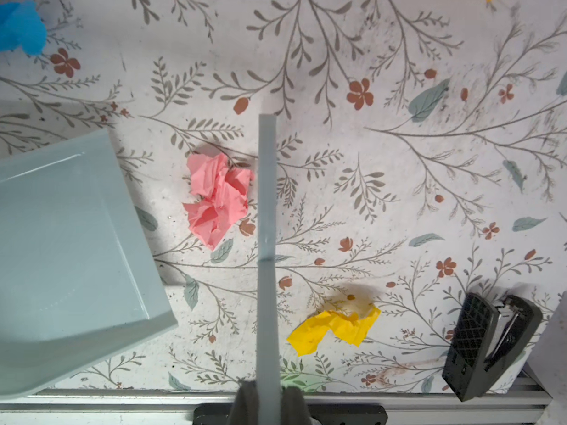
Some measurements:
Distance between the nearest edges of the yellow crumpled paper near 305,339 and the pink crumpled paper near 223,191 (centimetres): 10 cm
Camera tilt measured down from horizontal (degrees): 67 deg
